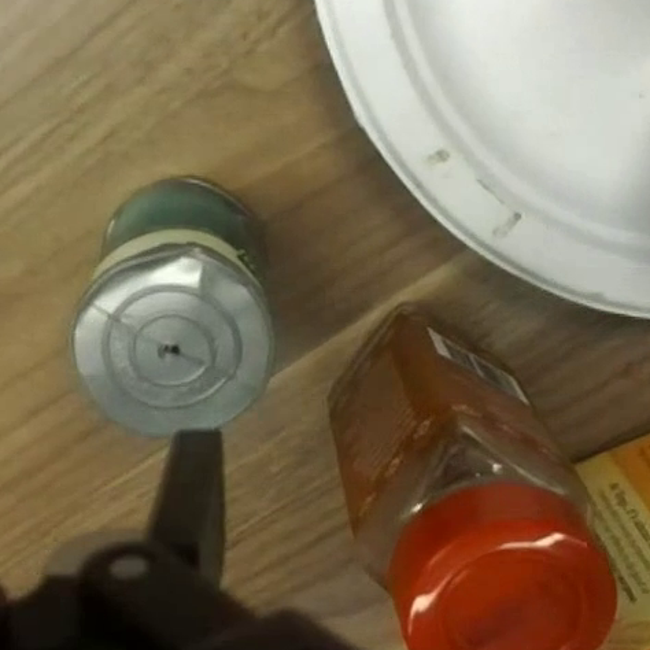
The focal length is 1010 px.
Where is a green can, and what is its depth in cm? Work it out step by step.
Location: (173, 329)
Edge pixels: (76, 318), (265, 295)
Size in pixels = sqrt((265 - 76)**2 + (318 - 295)**2) = 190 px
Actual size ~ 4.1 cm
Depth = focal length * actual size / size in pixels = 1010 * 4.1 / 190 = 21.8 cm
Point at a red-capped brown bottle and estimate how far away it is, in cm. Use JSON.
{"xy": [462, 494], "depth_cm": 20.4}
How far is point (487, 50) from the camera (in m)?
0.26
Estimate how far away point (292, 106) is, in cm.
26.5
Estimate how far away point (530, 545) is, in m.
0.19
